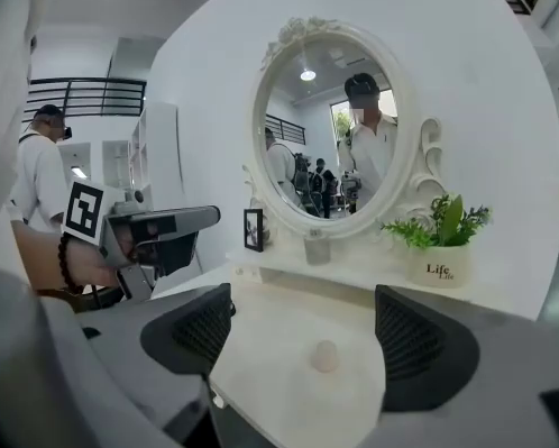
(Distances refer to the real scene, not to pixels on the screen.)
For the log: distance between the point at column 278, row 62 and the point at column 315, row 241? 0.580 metres
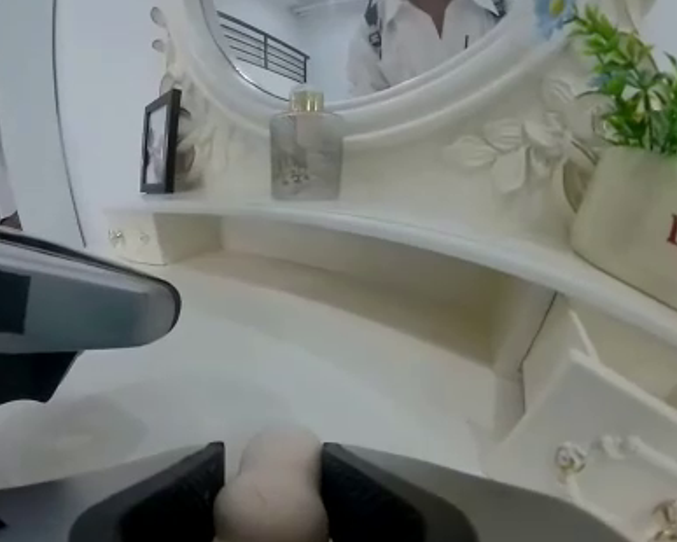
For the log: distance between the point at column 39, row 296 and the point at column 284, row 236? 0.302 metres
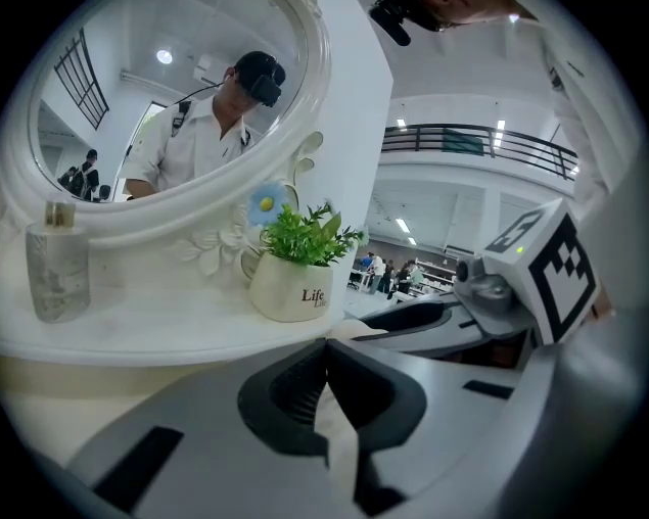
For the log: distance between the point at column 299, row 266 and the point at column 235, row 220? 0.121 metres
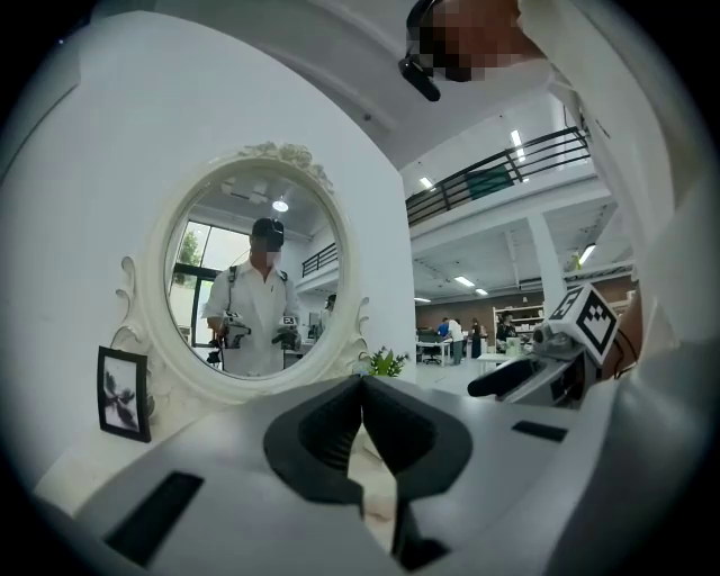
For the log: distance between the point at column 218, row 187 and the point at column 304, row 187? 0.239 metres
